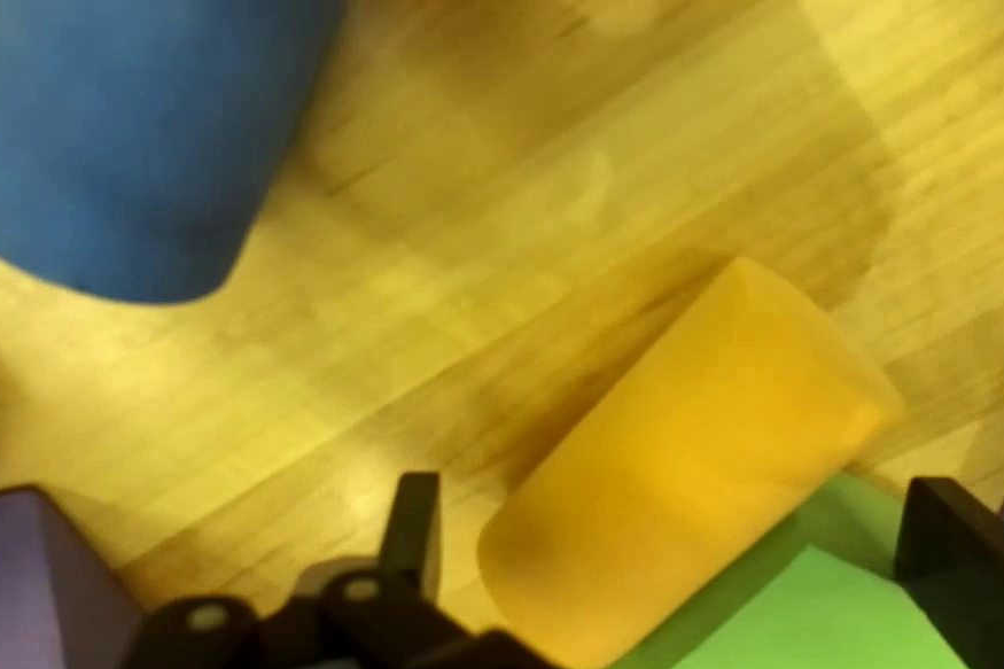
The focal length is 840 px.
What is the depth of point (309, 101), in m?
0.138
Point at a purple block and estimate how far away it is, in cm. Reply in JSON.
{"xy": [18, 617], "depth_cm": 17.3}
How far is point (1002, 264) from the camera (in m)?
0.170
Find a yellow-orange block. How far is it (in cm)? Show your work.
Pixel: (748, 405)
Edge pixels: (600, 402), (744, 548)
Size in pixels = √((744 − 600)² + (548 − 402)²) = 205 px
True size ≈ 3.7 cm
Depth = focal length × true size ÷ size in pixels = 840 × 3.7 ÷ 205 = 15.2 cm
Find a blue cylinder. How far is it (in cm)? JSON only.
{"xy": [131, 95], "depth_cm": 10.0}
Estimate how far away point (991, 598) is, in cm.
13.0
